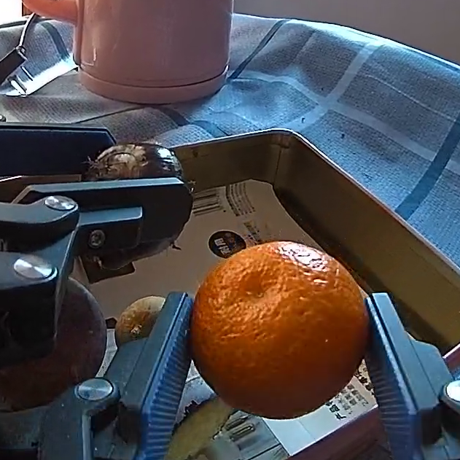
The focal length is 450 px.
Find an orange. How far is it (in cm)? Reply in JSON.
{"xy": [279, 316], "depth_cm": 9.8}
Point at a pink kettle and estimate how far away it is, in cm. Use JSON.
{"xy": [150, 9], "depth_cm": 31.7}
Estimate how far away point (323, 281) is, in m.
0.10
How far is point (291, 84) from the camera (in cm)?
38.1
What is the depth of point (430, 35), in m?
1.36
